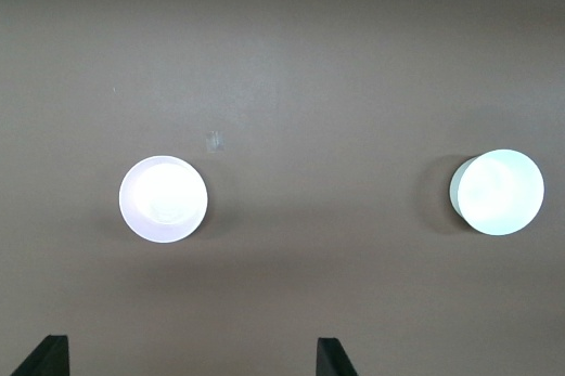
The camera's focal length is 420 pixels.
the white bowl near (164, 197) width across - 12.1 cm
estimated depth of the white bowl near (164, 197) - 60.6 cm
